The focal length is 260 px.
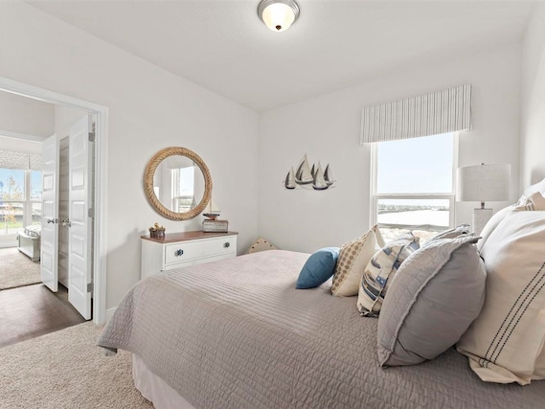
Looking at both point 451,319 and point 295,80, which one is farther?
point 295,80

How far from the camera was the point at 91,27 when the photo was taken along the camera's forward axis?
227cm

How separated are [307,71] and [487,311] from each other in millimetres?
2766

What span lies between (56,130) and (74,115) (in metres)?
0.91

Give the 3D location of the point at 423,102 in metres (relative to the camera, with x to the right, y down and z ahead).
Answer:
(1.56, -1.05, 2.70)

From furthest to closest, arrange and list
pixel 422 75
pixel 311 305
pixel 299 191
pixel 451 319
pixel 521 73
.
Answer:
pixel 299 191 > pixel 422 75 > pixel 521 73 > pixel 311 305 > pixel 451 319

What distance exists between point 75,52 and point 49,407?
260 cm

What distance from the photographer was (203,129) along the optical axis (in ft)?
11.1

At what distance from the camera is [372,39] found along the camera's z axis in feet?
7.51

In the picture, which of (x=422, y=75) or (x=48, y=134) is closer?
(x=422, y=75)

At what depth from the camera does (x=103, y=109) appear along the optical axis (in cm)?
248

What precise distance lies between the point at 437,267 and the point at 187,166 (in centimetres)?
298

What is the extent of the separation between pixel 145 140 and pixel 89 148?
19.6 inches

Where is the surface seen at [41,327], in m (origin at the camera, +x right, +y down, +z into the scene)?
(-2.09, 1.11, 2.44)

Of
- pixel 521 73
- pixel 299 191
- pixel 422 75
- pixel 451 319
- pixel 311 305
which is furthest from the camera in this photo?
pixel 299 191

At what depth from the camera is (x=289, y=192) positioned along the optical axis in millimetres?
3801

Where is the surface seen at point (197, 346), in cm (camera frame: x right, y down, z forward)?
(-33, 62, 117)

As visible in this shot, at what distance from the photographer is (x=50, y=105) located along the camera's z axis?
13.3ft

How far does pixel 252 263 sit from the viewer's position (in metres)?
1.98

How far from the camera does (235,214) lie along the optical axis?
3.83m

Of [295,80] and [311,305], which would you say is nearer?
[311,305]

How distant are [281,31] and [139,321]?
2.31 m

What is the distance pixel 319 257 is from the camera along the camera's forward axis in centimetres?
150
